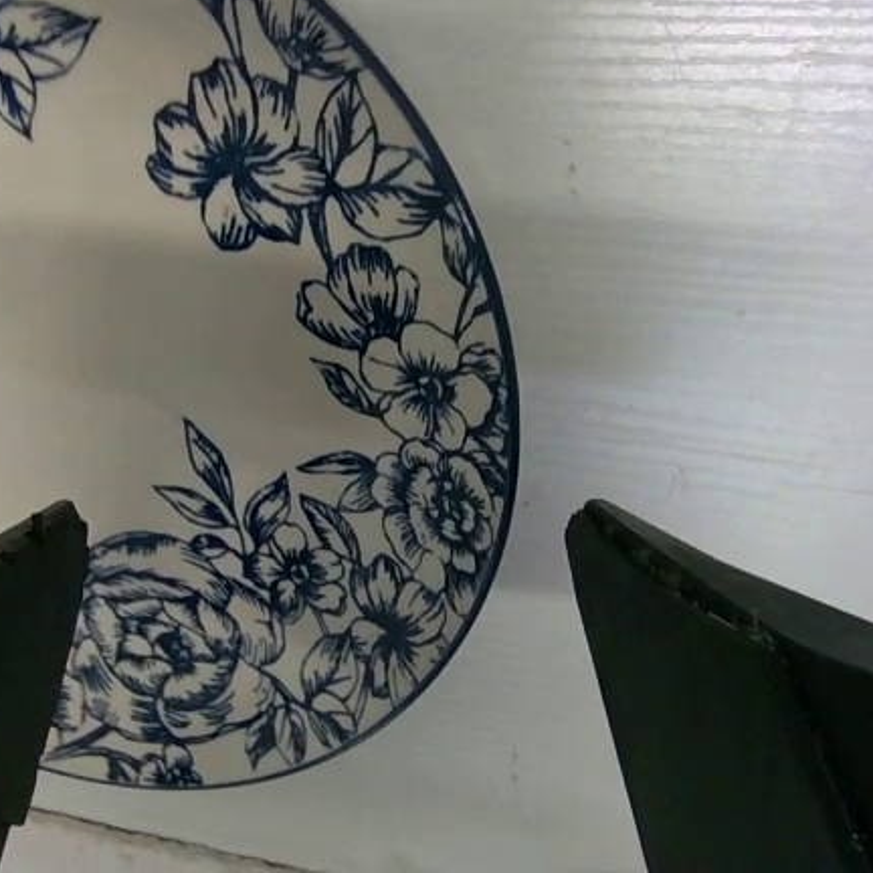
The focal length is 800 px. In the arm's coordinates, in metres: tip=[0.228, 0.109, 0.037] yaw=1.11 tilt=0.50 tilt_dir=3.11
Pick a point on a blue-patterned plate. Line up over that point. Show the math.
Blue-patterned plate: at (63, 207)
Where the gripper would land: (347, 464)
Gap right in the image ~ -0.062 m
Gap up in the image ~ 0.051 m
Image right, in the arm's axes = (cos(yaw), sin(yaw)) = (cos(1.11), sin(1.11)) = (0.445, 0.896)
Image up, in the arm's axes = (-sin(yaw), cos(yaw)) = (-0.896, 0.445)
Move = gap right * image right + gap up * image up = -0.062 * (0.445, 0.896) + 0.051 * (-0.896, 0.445) = (-0.073, -0.033) m
Target = tip + move = (0.228, 0.109) + (-0.073, -0.033) = (0.155, 0.076) m
Distance to move = sqrt((-0.073)**2 + (-0.033)**2) = 0.080 m
Lined up to begin with (within 0.02 m)? 0.080 >= 0.02, so no
